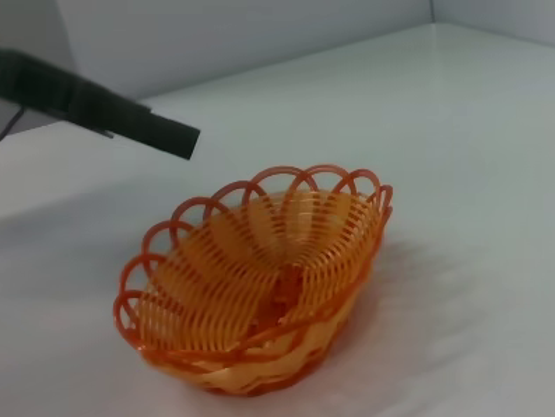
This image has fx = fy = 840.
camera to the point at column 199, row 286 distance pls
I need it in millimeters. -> 421 mm
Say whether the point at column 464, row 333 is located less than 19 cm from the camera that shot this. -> no
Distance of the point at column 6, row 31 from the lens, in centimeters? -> 84.5 cm
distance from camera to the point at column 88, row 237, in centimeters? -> 56.8 cm
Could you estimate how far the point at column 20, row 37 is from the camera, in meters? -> 0.846 m
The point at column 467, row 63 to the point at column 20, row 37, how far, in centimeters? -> 43.4 cm
